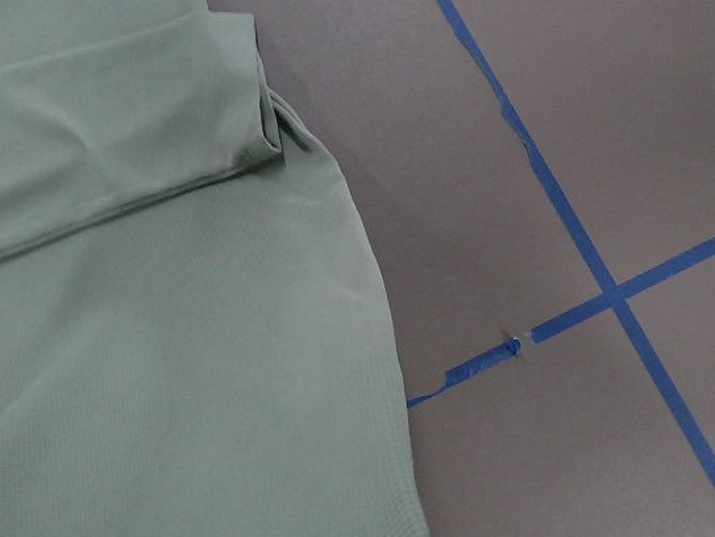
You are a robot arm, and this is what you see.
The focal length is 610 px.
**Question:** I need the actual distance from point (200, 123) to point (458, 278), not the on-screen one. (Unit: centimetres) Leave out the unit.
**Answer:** 20.9

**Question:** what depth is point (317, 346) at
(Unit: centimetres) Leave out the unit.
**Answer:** 37.4

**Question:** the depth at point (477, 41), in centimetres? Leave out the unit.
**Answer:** 42.0

